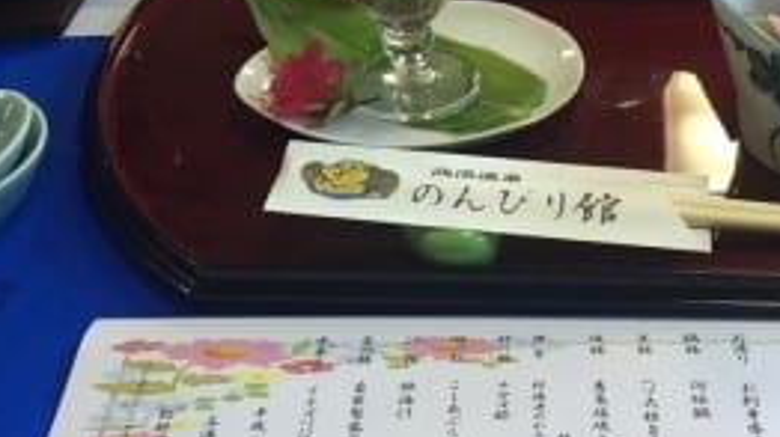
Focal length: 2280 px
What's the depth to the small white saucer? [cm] 82.6 cm or so.
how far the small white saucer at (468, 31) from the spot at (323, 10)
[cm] I get 5.4 cm.
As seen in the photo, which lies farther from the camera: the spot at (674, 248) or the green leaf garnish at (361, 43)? The green leaf garnish at (361, 43) lies farther out.
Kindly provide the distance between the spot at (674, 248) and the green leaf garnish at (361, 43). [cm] About 16.0 cm, straight-line.
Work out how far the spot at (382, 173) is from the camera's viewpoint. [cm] About 74.0 cm.
